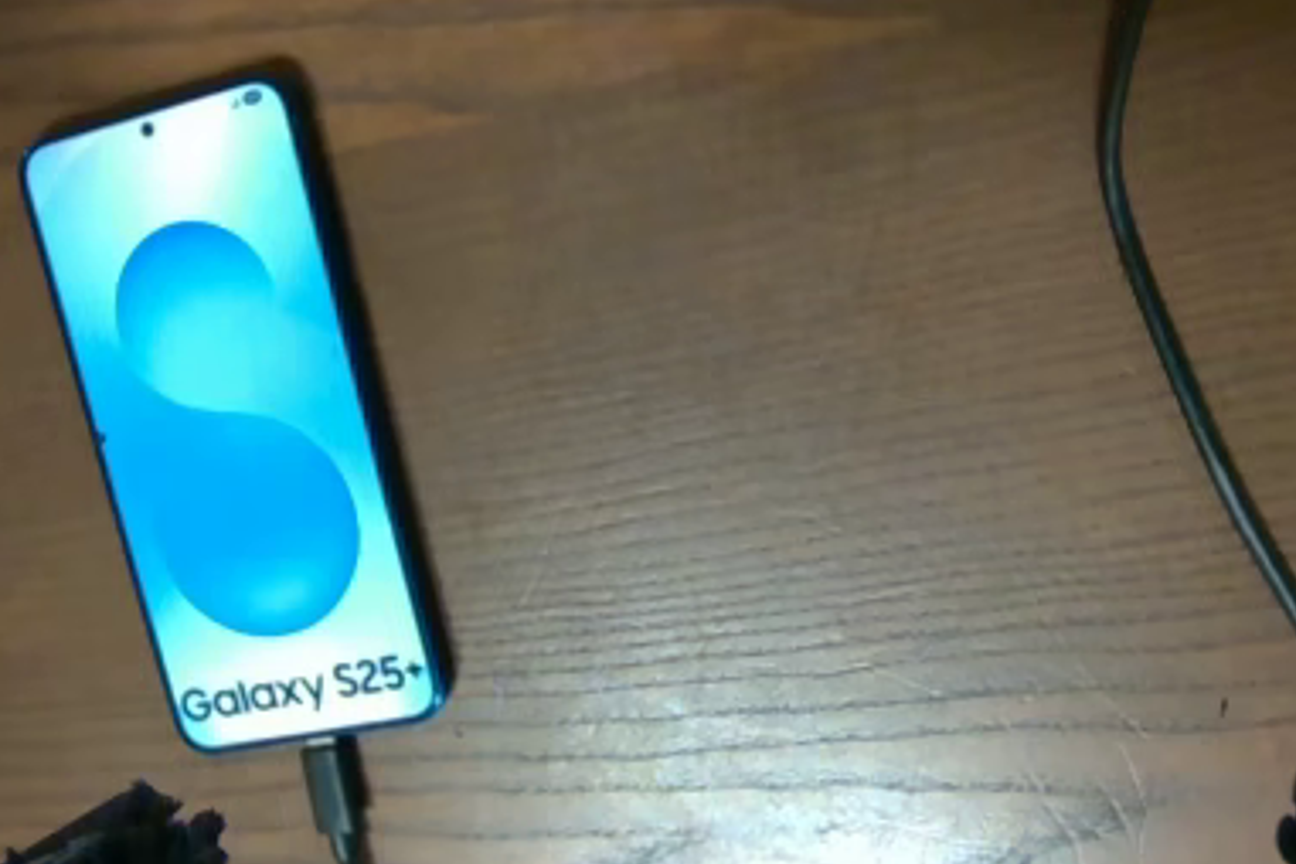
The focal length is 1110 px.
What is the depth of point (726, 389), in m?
0.26
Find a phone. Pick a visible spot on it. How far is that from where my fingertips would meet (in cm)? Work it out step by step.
Where the fingertips would meet: at (698, 859), depth ~ 9.5 cm
Phone: at (178, 185), depth ~ 26.0 cm
Forward = object depth - fingertip depth = 26.0 - 9.5 = 16.5 cm
Right of the fingertips ~ -12.4 cm
Down from the fingertips ~ -9.8 cm
Total distance = sqrt(forward**2 + right**2 + down**2) = sqrt(16.5**2 + (-12.4)**2 + (-9.8)**2) = 22.8 cm
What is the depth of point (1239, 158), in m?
0.23
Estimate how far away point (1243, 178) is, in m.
0.23
